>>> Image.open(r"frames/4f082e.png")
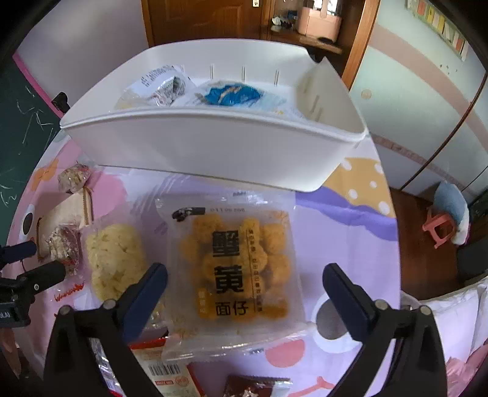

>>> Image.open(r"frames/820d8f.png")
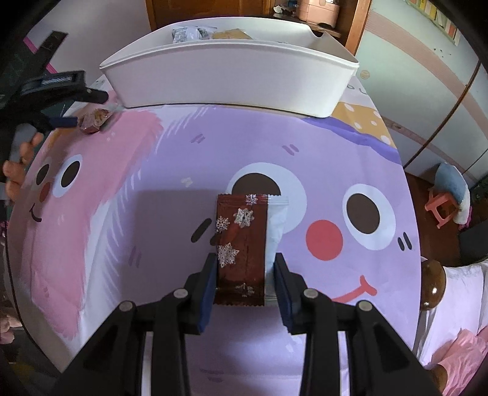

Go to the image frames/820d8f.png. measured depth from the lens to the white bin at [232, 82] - 17 cm
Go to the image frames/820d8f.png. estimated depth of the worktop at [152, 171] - 16 cm
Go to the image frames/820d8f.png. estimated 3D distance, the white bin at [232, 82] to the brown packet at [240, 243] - 17 cm
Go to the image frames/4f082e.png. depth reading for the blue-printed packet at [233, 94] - 19 cm
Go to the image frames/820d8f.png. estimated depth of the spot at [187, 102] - 20 cm
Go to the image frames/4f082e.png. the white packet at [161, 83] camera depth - 19 cm
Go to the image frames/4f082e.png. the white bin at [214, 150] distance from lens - 14 cm
